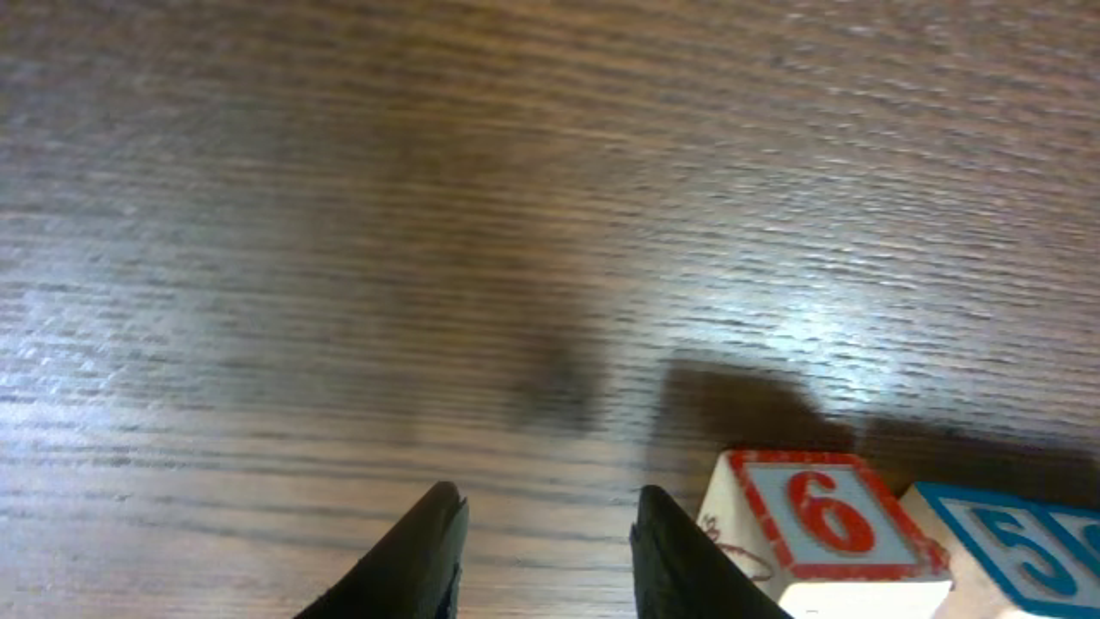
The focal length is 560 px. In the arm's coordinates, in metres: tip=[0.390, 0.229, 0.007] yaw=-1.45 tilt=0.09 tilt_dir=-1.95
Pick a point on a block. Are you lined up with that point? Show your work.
Block: pixel (803, 518)
Going straight down, the gripper lands at: (539, 455)
Error right in the picture ≈ 0.044 m
Error up in the picture ≈ -0.001 m
Picture right, in the arm's axes = (cos(yaw), sin(yaw)) = (cos(-1.45), sin(-1.45)) = (0.121, -0.993)
Picture up, in the arm's axes = (-sin(yaw), cos(yaw)) = (0.993, 0.121)
Move = error right × picture right + error up × picture up = 0.044 × (0.121, -0.993) + (-0.001) × (0.993, 0.121) = (0.004, -0.044) m
Target = tip + move = (0.390, 0.229) + (0.004, -0.044) = (0.394, 0.185) m
Distance to move = √(0.004² + (-0.044)²) = 0.044 m
Lined up (within 0.02 m)? 0.044 ≥ 0.02, so no
